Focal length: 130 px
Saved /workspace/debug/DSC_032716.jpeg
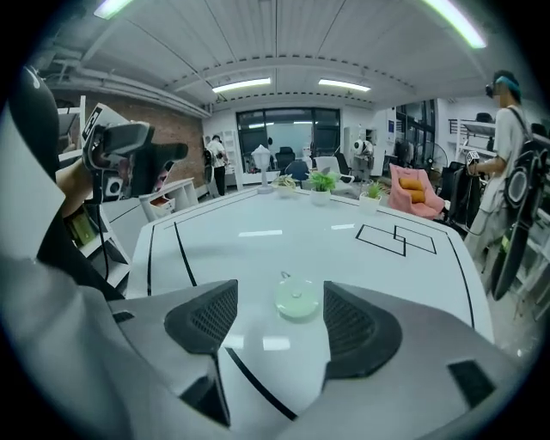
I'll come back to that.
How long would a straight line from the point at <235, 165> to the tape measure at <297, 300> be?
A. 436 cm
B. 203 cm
A
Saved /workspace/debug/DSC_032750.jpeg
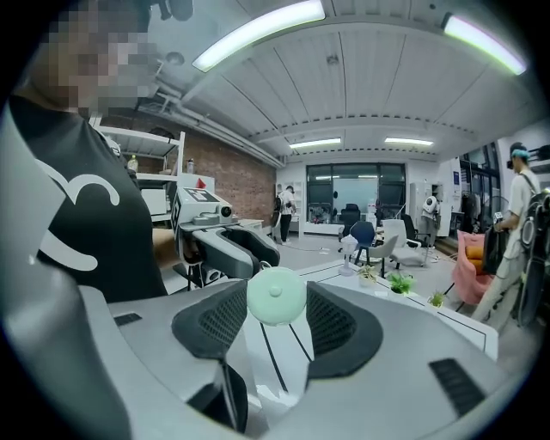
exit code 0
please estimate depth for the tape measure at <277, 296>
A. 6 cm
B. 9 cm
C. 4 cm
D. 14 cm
B
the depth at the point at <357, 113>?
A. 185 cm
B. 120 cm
A
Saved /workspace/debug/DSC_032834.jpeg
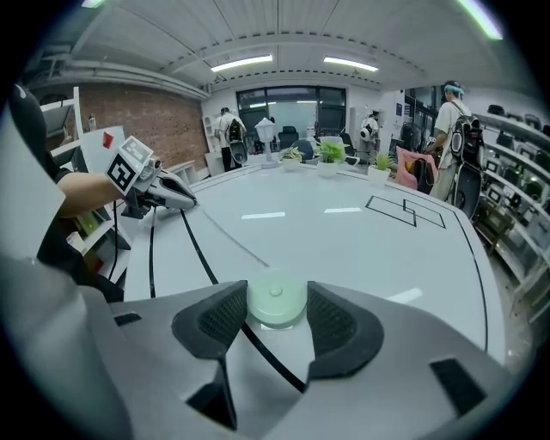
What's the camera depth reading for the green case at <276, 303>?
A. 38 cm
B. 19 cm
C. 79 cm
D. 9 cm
D
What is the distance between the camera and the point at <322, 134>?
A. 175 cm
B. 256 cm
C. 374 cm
C
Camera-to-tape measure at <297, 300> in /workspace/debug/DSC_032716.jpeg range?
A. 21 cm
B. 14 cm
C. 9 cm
B
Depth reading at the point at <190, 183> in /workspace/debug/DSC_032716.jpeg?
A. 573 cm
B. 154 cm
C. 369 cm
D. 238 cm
D
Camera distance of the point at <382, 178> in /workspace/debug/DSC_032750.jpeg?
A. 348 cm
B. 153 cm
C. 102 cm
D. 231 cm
A
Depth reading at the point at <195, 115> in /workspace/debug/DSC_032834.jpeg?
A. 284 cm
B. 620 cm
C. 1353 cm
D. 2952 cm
A
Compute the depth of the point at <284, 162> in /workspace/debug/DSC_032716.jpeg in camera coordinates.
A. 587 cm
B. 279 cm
B
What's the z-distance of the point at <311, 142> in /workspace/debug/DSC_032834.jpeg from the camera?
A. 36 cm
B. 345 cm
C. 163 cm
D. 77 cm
B
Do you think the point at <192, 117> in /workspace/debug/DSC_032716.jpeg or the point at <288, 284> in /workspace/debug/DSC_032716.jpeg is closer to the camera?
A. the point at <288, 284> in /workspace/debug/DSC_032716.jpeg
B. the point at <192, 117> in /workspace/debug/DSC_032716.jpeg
A
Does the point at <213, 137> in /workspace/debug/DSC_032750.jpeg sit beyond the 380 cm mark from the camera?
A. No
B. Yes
A
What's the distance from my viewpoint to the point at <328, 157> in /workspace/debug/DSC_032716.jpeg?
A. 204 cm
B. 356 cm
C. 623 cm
A
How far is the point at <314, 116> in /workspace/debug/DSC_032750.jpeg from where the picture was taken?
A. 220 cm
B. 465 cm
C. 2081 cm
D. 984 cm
A
